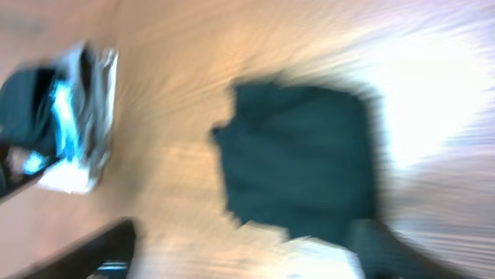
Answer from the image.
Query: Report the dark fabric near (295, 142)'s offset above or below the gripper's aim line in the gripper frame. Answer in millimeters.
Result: Move the gripper 51 mm down.
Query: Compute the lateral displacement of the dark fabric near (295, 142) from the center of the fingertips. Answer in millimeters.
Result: 55 mm right, more or less.
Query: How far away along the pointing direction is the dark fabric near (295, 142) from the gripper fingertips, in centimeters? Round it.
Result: About 18 cm along the axis.
